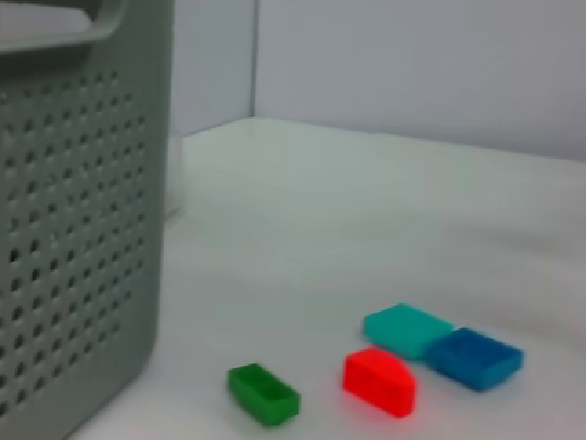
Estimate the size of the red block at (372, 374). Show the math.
True span ≈ 3.1 cm
Edges: (346, 360), (413, 396)
Span in the image = √((413 − 346)² + (396 − 360)²) = 76 px
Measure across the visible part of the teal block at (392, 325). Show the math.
True span ≈ 3.4 cm
Edges: (369, 315), (432, 342)
Span in the image = √((432 − 369)² + (342 − 315)²) = 69 px
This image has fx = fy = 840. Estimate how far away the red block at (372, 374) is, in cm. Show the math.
Depth = focal length × true span ÷ span in the image = 840 × 3.1 ÷ 76 = 34.3 cm
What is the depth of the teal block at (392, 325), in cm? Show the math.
Depth = focal length × true span ÷ span in the image = 840 × 3.4 ÷ 69 = 41.4 cm
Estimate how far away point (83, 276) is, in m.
0.311
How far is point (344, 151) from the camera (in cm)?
80.4
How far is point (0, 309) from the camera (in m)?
0.266
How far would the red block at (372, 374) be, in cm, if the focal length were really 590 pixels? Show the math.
Depth = focal length × true span ÷ span in the image = 590 × 3.1 ÷ 76 = 24.1 cm
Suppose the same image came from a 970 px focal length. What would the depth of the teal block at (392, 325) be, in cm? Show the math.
Depth = focal length × true span ÷ span in the image = 970 × 3.4 ÷ 69 = 47.8 cm
